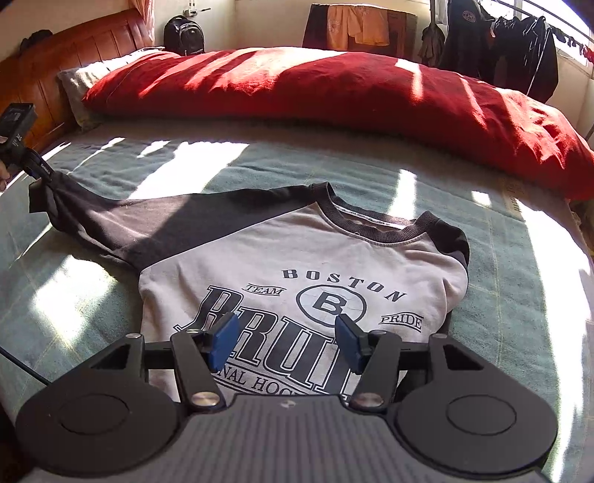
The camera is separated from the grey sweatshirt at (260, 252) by 331 millimetres.
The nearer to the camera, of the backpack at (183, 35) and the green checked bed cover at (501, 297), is the green checked bed cover.
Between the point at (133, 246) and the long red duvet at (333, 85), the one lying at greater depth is the long red duvet at (333, 85).
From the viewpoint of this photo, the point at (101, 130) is 812 millimetres away.
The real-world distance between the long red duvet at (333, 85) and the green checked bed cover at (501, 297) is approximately 537 millimetres.
